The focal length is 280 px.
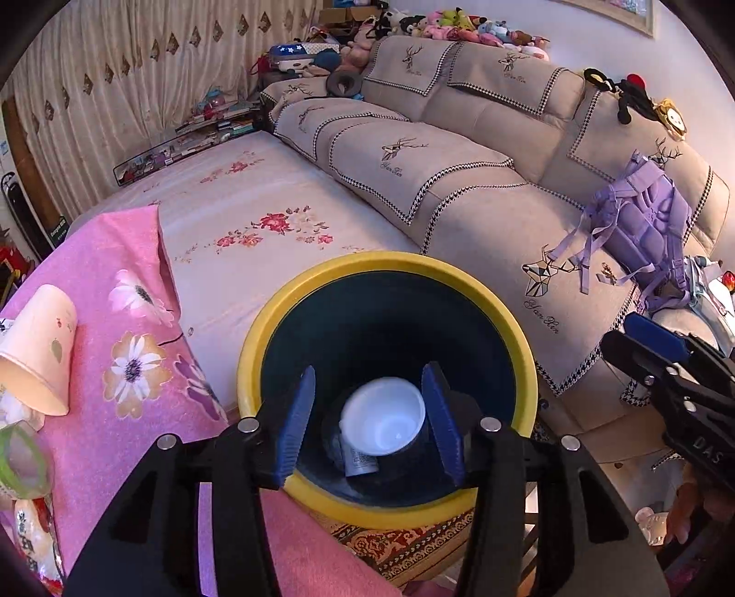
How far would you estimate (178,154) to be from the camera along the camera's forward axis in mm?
1579

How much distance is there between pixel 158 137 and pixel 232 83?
79.8cm

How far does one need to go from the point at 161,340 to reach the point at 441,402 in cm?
18.7

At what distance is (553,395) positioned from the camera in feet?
2.120

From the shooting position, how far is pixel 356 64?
149.5 centimetres

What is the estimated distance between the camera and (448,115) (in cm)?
113.9

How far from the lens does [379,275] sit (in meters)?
0.272

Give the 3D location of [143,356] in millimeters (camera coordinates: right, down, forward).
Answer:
(-148, 35, 143)

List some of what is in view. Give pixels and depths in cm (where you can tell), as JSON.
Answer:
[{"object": "white bowl", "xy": [384, 416]}, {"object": "yellow-rimmed bin", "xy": [522, 342], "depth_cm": 21.1}, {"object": "paper cup", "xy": [39, 349]}, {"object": "small bottle", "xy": [361, 462]}, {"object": "pink table", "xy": [92, 441]}]

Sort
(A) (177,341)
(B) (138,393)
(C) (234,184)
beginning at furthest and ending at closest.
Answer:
(C) (234,184) → (A) (177,341) → (B) (138,393)

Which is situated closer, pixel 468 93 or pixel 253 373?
pixel 253 373

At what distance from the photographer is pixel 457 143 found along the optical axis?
0.973 meters

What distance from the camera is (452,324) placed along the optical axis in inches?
10.90

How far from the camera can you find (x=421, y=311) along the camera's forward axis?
0.953ft

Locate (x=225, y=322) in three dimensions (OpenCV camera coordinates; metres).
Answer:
(-0.418, 0.056, 0.772)

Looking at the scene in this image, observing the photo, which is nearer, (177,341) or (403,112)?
(177,341)

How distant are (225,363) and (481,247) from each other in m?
0.752

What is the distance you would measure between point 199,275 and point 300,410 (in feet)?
3.248
